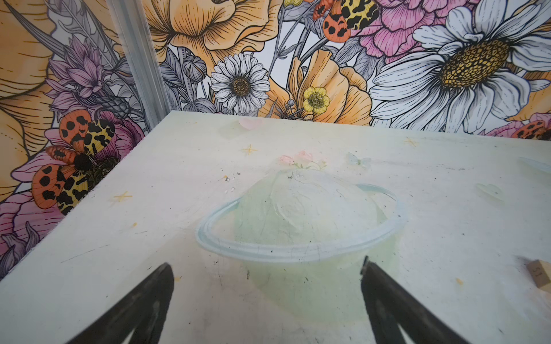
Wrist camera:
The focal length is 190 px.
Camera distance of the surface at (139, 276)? The camera sees the surface at (139, 276) at a depth of 189 millimetres.
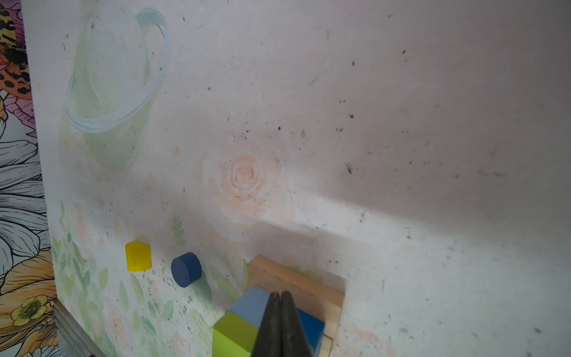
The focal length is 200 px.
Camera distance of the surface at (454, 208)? The camera sees the surface at (454, 208) at a depth of 107 millimetres.
